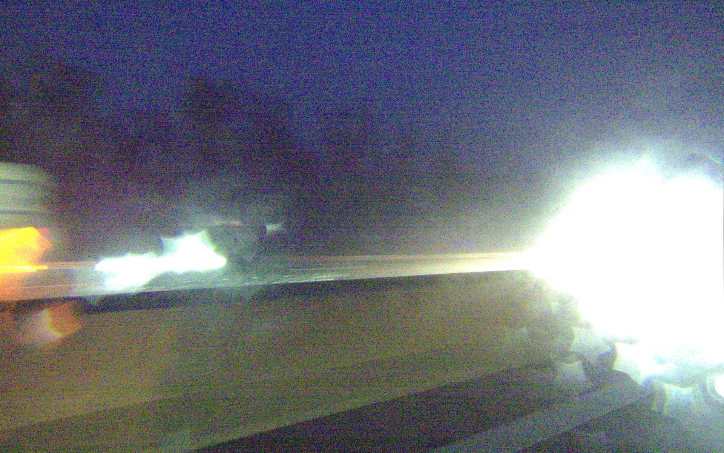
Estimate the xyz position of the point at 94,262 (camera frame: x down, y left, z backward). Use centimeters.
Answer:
(151, 1272, -1744)

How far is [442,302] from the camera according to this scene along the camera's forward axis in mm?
3990

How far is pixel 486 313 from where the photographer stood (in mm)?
4291

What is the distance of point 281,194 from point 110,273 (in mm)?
32473

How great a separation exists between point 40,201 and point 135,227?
101ft

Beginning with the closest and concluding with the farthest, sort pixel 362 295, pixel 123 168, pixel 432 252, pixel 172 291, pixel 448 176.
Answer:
pixel 362 295, pixel 172 291, pixel 432 252, pixel 123 168, pixel 448 176

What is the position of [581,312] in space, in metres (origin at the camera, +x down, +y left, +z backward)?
(1.13, -3.08, -5.27)

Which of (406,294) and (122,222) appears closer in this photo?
(406,294)

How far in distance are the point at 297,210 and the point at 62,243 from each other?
37531mm

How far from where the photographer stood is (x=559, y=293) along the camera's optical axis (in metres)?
5.07

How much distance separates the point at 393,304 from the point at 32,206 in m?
13.6

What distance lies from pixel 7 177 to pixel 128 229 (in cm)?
3033

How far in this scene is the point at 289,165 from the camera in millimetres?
48103

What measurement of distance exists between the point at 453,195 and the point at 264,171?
118ft

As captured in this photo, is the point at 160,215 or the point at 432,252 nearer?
the point at 432,252

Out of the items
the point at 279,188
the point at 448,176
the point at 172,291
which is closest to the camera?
the point at 172,291

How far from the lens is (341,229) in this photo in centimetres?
1286

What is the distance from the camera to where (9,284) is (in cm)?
1164

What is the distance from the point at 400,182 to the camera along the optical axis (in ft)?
228

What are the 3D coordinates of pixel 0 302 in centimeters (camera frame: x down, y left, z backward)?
(222, 1143, -1166)

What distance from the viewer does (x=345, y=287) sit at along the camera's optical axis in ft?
13.5

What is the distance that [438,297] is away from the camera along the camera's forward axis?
398 centimetres
